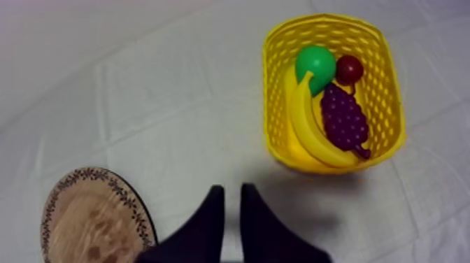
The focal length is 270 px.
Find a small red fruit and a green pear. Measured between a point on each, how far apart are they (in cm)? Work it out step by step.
Small red fruit: pixel (349, 69), depth ≈ 39.2 cm
Green pear: pixel (316, 65), depth ≈ 38.7 cm
Difference in the image plane ≈ 5.6 cm
Depth difference = 39.2 − 38.7 = 0.5 cm
Total distance = √(difference in the image plane² + depth difference²) = √(5.6² + 0.5²) = 5.6 cm
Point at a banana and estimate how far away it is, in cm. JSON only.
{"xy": [308, 122], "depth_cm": 38.4}
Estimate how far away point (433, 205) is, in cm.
34.2
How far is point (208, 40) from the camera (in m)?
0.49
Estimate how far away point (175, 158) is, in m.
0.44
